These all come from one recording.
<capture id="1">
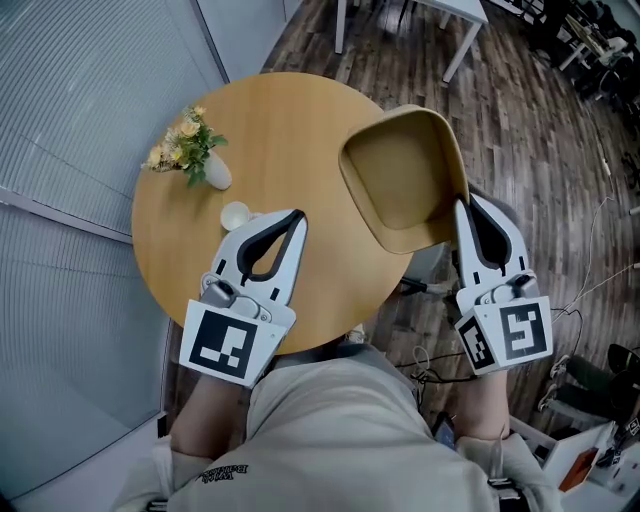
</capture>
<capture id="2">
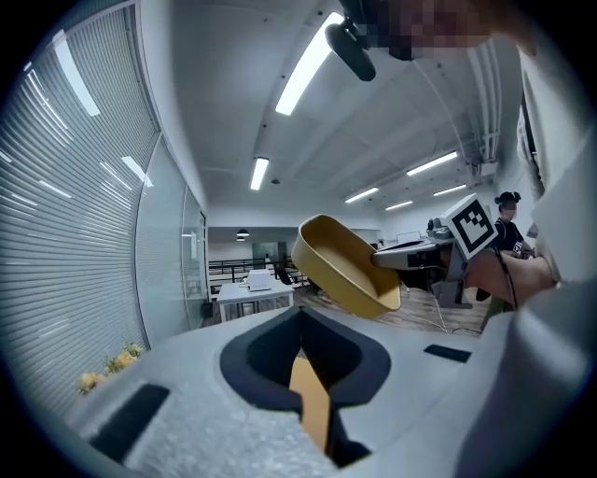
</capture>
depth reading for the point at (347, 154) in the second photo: 3.34 metres
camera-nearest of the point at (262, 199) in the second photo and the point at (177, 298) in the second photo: the point at (177, 298) in the second photo
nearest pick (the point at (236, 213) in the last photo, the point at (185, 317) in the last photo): the point at (185, 317) in the last photo
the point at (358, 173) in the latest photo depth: 4.20 metres
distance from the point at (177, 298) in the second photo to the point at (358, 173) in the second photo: 5.34 metres
